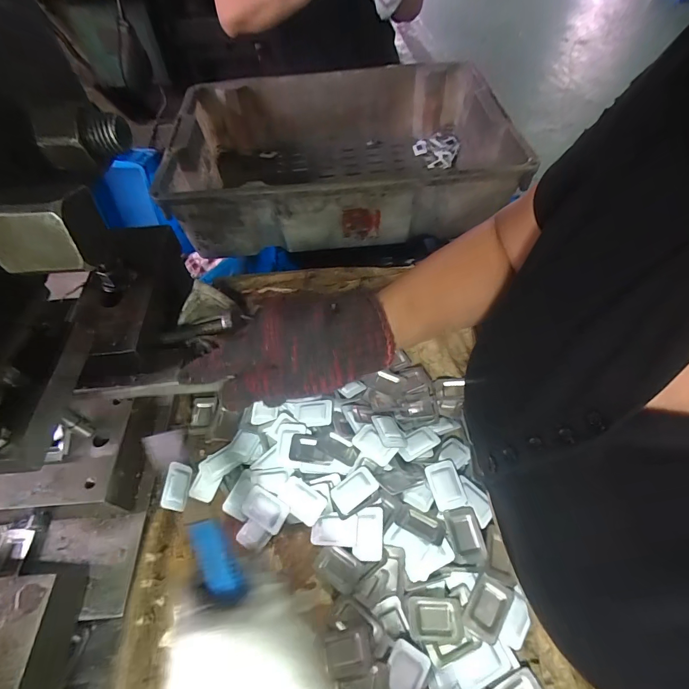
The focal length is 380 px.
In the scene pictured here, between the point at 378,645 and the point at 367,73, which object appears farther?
the point at 367,73

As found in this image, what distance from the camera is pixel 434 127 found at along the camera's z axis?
2.711 feet

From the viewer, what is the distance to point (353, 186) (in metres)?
0.543

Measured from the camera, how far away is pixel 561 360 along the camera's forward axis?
0.230 meters

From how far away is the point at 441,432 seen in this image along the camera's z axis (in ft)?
1.199

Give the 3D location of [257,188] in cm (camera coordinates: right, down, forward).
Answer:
(-12.4, -22.3, 53.7)

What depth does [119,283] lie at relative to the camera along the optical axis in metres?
0.415

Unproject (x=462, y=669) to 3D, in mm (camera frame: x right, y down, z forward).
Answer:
(84, 231, 266)

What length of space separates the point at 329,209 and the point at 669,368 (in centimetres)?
49.6

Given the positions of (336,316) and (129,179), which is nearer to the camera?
(336,316)

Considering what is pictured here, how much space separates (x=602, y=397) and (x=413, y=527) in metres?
0.180

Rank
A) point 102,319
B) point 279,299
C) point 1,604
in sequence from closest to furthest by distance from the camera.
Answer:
point 1,604 < point 102,319 < point 279,299

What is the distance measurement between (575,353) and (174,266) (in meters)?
0.462

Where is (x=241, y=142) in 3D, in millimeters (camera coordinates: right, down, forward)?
(-223, -438, 815)

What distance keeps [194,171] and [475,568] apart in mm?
702

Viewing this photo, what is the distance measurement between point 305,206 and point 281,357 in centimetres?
36.3

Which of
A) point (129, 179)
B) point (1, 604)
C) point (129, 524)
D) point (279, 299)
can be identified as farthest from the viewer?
point (129, 179)

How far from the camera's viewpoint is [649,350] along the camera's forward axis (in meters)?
0.190

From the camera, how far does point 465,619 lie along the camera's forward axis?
27.8 centimetres

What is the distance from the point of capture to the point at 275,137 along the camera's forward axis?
81.5cm

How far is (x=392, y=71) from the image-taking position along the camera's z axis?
76.5 cm

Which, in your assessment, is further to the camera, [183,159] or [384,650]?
[183,159]
